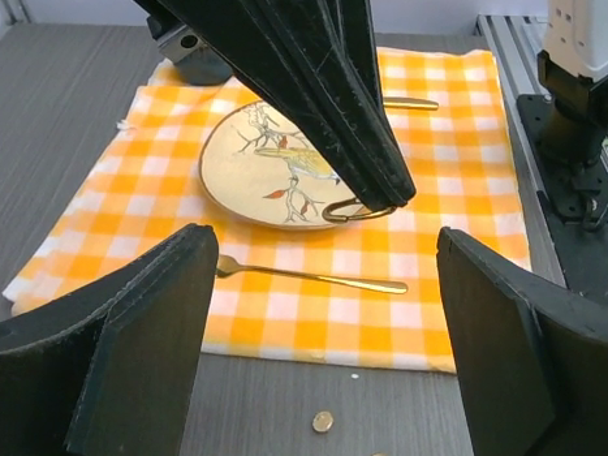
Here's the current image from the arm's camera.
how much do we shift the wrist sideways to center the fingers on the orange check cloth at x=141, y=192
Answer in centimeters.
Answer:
19.4 centimeters to the left
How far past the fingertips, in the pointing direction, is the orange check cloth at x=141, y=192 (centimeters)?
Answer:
23.8 centimeters
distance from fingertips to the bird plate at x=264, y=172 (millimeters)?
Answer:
391 millimeters
